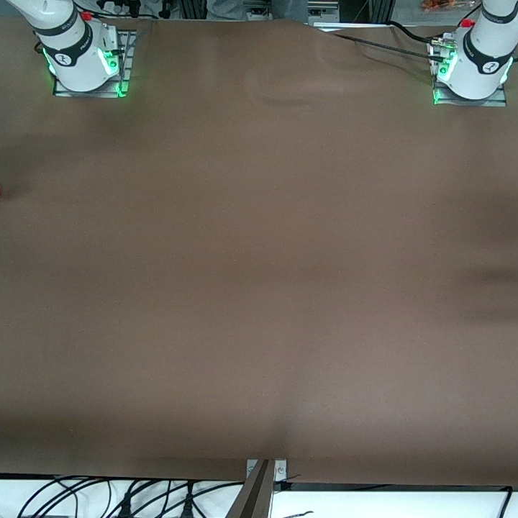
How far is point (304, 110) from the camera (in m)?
1.221
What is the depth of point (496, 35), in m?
1.061
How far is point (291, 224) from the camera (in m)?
1.136
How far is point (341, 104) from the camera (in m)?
1.239
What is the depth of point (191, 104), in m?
1.243
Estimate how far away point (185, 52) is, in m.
1.296
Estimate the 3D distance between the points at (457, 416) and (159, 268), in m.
0.735
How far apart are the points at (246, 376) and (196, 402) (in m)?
0.119
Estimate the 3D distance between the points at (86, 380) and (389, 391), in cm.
65.4
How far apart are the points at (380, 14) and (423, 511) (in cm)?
194.6
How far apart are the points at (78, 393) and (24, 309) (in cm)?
24.0
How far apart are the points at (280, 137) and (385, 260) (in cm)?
41.7
